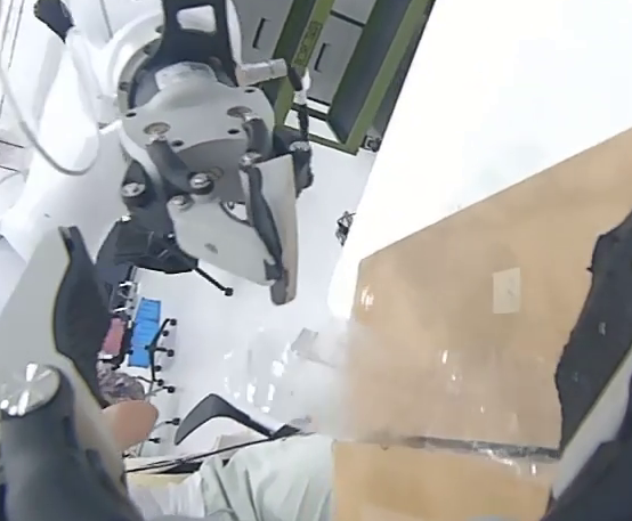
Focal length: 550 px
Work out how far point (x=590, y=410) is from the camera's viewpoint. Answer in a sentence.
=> Point (x=590, y=410) sits about 8.0 cm away.
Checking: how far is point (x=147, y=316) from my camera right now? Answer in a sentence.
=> Its depth is about 408.5 cm.
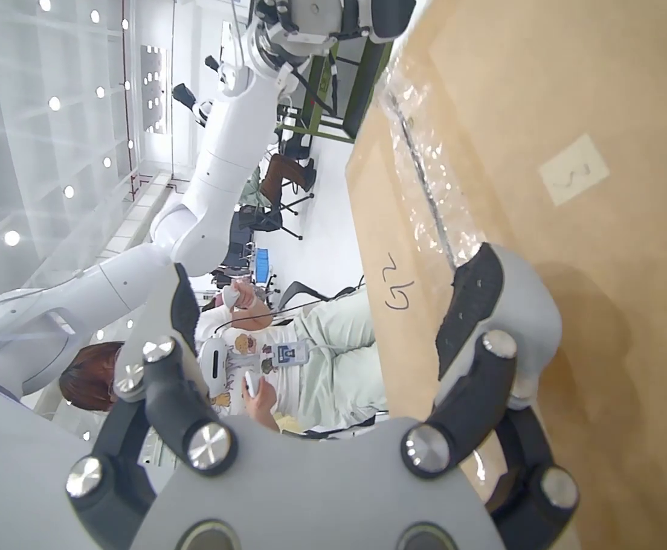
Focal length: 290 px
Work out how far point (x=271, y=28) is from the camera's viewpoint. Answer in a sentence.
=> Point (x=271, y=28) sits about 25.7 cm away.
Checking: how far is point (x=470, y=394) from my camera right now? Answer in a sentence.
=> Its depth is about 6.8 cm.
